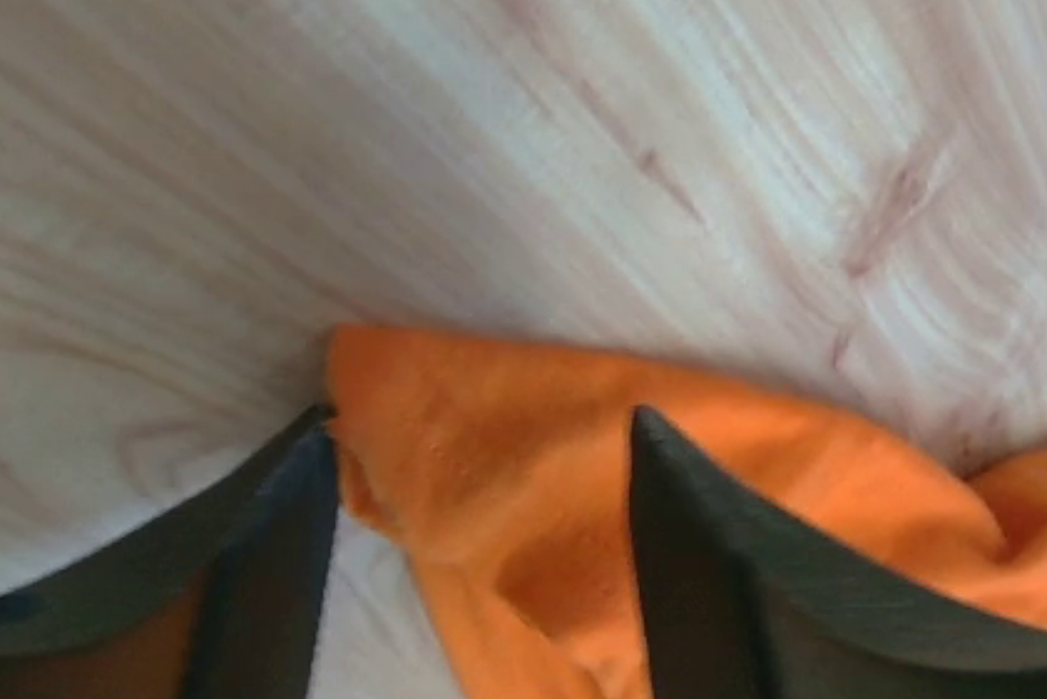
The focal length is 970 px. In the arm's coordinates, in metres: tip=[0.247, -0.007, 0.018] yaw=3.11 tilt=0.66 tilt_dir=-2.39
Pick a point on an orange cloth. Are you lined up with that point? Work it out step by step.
Orange cloth: at (483, 453)
Where the gripper would land if lowered straight down: (476, 436)
Error right in the picture ≈ 0.001 m
Error up in the picture ≈ -0.004 m
Picture right, in the arm's axes = (cos(yaw), sin(yaw)) = (cos(3.11), sin(3.11)) = (-1.000, 0.032)
Picture up, in the arm's axes = (-sin(yaw), cos(yaw)) = (-0.032, -1.000)
Move = error right × picture right + error up × picture up = 0.001 × (-1.000, 0.032) + (-0.004) × (-0.032, -1.000) = (-0.001, 0.004) m
New position = tip + move = (0.247, -0.007) + (-0.001, 0.004) = (0.246, -0.003) m
Length of the move = √((-0.001)² + 0.004²) = 0.004 m
Lined up (within 0.02 m)? 0.004 < 0.02, so yes
